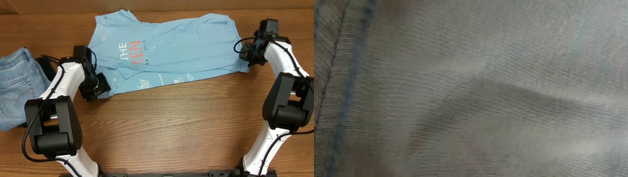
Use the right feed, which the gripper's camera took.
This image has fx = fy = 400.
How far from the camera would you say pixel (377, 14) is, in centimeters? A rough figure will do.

I'd estimate 10 cm.

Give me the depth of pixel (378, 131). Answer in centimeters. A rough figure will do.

About 11 cm from the camera.

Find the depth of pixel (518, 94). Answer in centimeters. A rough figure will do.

Approximately 10 cm.

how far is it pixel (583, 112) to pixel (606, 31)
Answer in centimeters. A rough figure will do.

2 cm or so.

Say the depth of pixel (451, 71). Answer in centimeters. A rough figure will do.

Depth: 10 cm.

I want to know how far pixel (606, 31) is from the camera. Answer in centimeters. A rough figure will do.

Depth: 10 cm.

